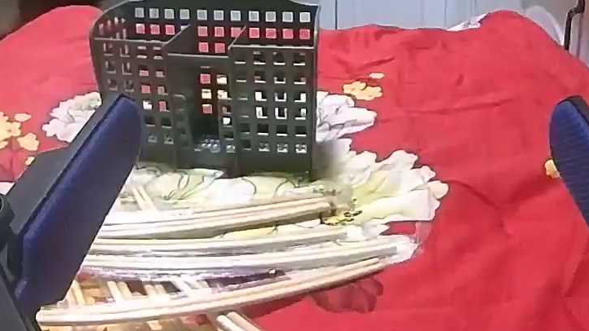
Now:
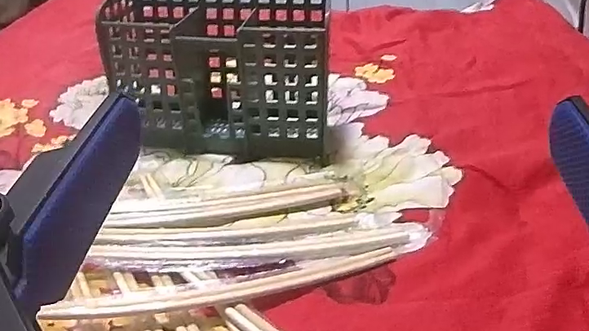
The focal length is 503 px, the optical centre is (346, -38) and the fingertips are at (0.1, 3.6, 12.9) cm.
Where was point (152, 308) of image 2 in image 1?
[146, 315]
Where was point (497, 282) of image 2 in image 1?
[484, 291]
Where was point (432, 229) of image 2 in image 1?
[419, 241]
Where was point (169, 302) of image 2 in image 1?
[162, 309]
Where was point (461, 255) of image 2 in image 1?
[448, 266]
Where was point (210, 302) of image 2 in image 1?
[202, 309]
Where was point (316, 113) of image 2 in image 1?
[305, 129]
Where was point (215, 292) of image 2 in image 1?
[207, 300]
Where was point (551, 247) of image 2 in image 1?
[537, 258]
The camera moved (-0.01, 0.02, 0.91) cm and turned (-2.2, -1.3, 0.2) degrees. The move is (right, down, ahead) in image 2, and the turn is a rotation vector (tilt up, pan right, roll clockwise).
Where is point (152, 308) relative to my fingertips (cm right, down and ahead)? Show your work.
Same point in image 1: (146, 315)
Lens distortion: too large to triangulate
Estimated depth ≈ 18.1 cm
Right of the camera ≈ -9.1 cm
Down from the camera ≈ 16.3 cm
Offset = (right, down, depth) − fingertips = (-9.1, 16.3, 18.1) − (0.1, 3.6, 12.9) = (-9.2, 12.7, 5.2) cm
Between the fingers? no
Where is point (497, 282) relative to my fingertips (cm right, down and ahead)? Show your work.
Same point in image 1: (484, 291)
Lens distortion: too large to triangulate
Estimated depth ≈ 21.6 cm
Right of the camera ≈ 7.9 cm
Down from the camera ≈ 16.8 cm
Offset = (right, down, depth) − fingertips = (7.9, 16.8, 21.6) − (0.1, 3.6, 12.9) = (7.8, 13.2, 8.7) cm
Between the fingers? no
